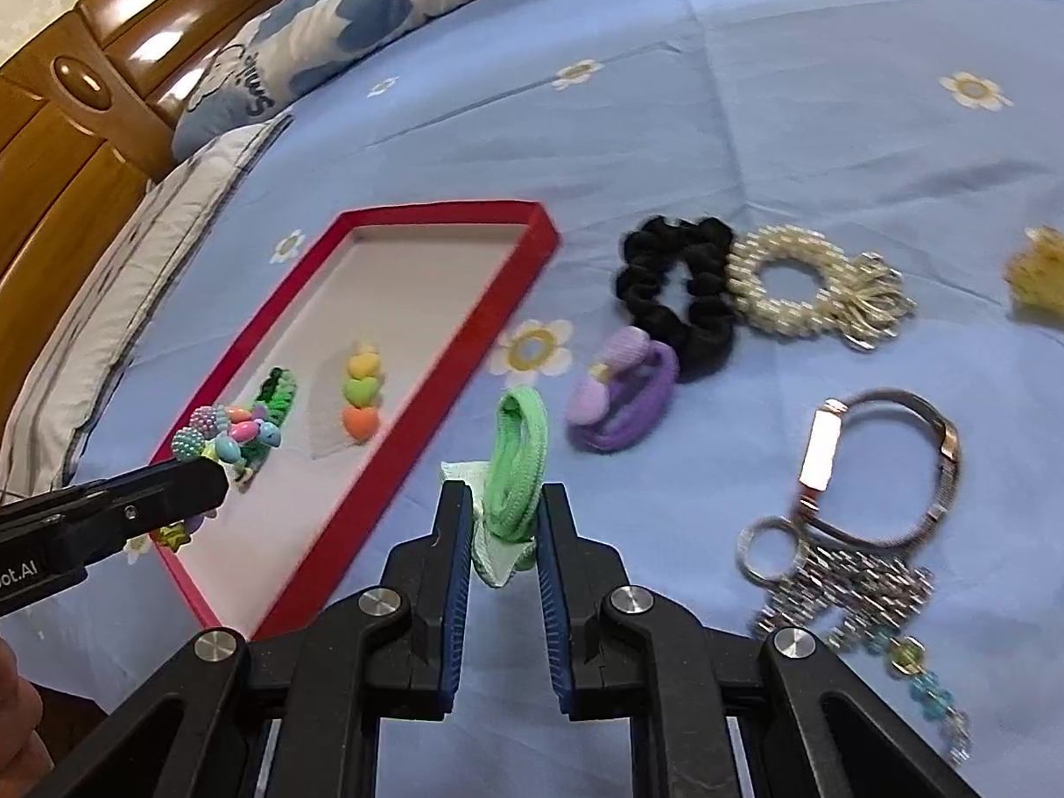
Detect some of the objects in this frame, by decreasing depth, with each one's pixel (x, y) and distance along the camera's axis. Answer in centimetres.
red and white box: [433, 286], 34.2 cm
colorful heart hair clip: [364, 375], 29.5 cm
purple hair tie: [624, 392], 21.0 cm
black scrunchie: [702, 342], 20.8 cm
white pearl bracelet: [862, 299], 19.0 cm
silver chain: [873, 592], 12.8 cm

